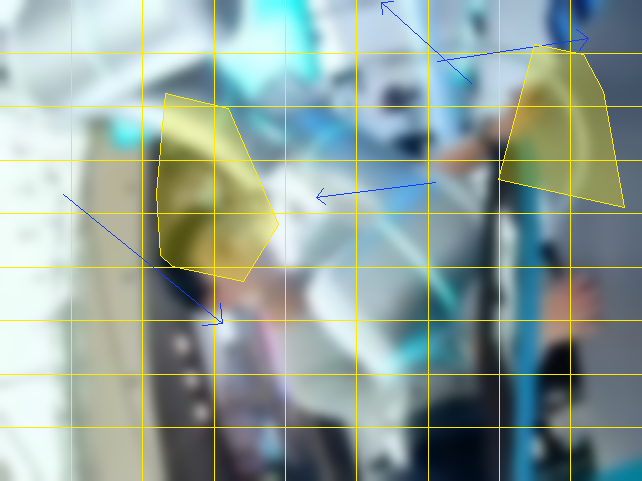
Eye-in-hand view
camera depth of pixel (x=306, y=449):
654.7cm
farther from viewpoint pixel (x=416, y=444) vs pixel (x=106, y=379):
Pixel (x=106, y=379)
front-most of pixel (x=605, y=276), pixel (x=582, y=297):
Pixel (x=605, y=276)
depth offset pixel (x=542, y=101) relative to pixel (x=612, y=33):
31.5cm
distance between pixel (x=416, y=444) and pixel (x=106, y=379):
643.9cm
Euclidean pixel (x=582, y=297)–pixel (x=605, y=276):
11.5cm
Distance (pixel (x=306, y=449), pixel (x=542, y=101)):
659.8cm
